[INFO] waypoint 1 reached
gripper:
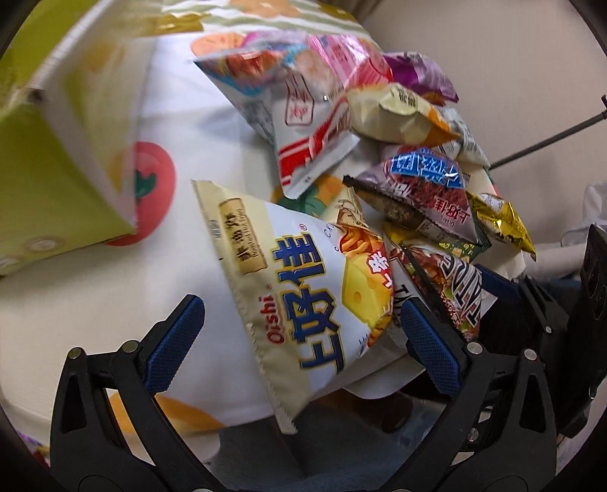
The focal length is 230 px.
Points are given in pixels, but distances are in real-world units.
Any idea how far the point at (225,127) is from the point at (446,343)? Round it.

21 centimetres.

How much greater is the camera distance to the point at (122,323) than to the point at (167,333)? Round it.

4 centimetres.

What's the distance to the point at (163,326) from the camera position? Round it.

8 centimetres.

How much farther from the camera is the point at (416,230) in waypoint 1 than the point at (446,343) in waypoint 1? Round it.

9 centimetres.

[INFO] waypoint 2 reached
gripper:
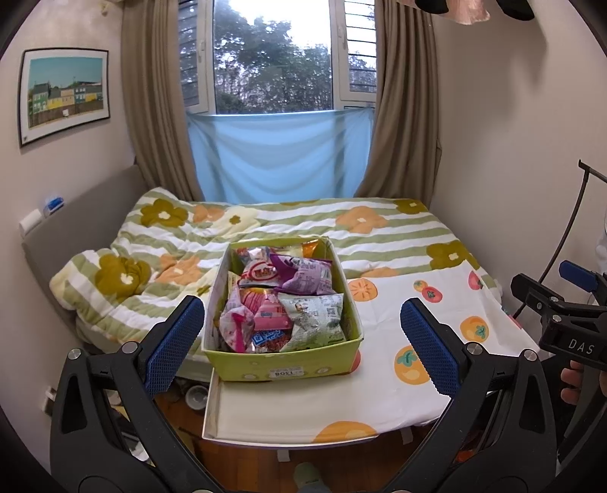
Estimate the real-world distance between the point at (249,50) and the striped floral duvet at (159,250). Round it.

138 centimetres.

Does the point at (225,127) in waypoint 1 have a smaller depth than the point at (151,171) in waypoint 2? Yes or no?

Yes.

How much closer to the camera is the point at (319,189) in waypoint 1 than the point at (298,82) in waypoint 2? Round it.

115 centimetres.

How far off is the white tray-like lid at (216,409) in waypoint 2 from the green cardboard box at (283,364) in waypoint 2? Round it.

16 centimetres.

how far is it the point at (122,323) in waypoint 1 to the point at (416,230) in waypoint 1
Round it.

22 centimetres.

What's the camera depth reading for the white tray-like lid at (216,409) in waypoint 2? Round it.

30 centimetres.

